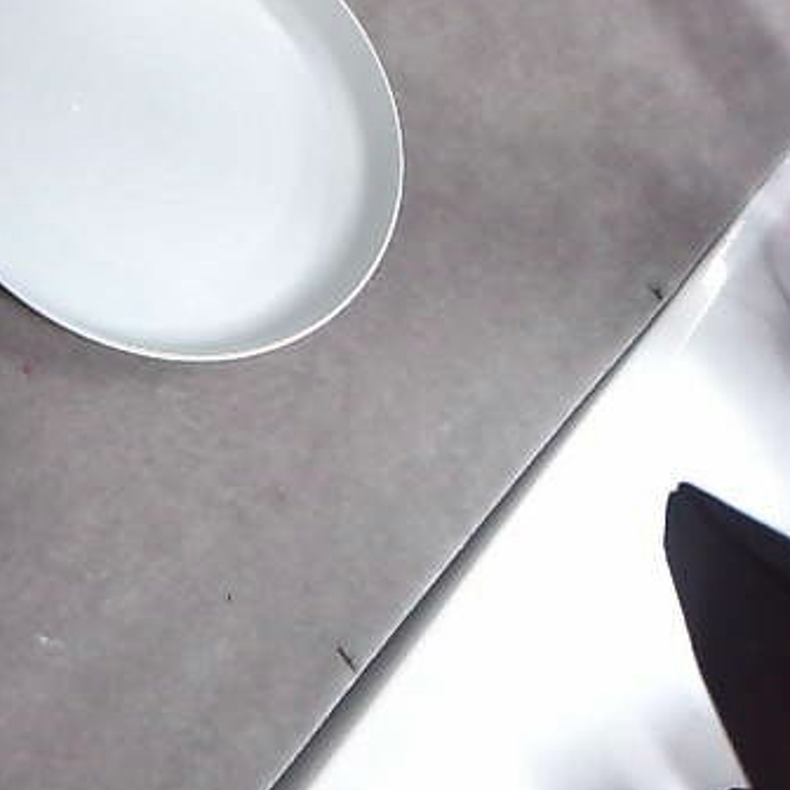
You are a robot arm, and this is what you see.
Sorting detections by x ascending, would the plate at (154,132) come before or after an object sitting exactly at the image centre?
before

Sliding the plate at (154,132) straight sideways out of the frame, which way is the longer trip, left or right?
right

